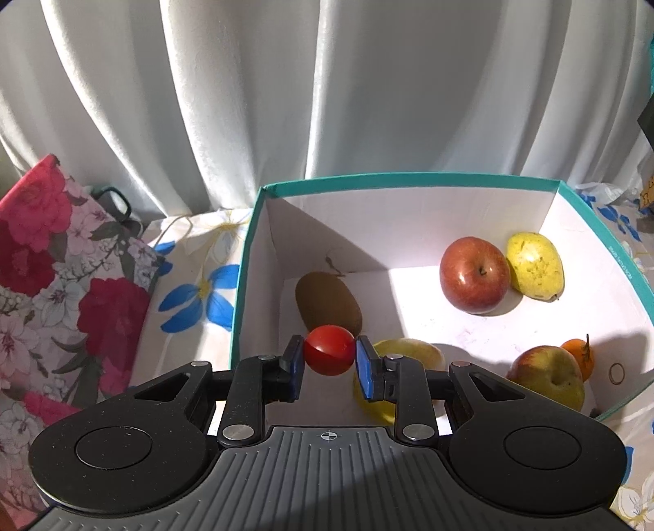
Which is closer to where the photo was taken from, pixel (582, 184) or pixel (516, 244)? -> pixel (516, 244)
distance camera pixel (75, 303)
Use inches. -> 8.0
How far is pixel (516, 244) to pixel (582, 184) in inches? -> 13.8
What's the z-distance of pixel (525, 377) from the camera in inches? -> 6.4
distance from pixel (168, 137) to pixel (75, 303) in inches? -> 8.8
